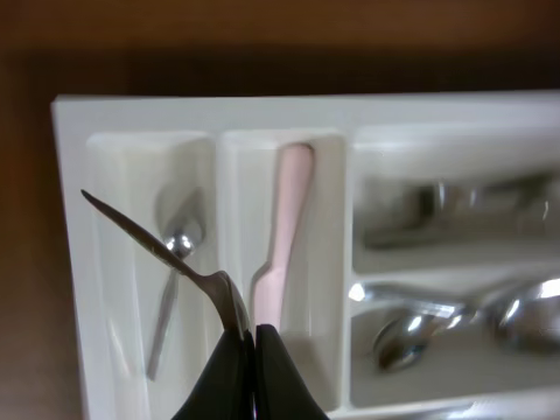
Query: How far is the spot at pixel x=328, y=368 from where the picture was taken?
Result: 28.9 centimetres
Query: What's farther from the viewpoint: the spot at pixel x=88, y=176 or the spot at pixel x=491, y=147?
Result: the spot at pixel x=491, y=147
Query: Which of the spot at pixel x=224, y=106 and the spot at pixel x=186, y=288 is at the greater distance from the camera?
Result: the spot at pixel x=186, y=288
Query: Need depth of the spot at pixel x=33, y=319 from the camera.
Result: 27.1 centimetres
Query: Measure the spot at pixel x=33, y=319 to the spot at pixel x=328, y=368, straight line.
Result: 22.6 centimetres
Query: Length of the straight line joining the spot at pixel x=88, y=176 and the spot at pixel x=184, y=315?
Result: 13.0 centimetres
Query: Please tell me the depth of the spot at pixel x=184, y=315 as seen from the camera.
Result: 28.9 centimetres
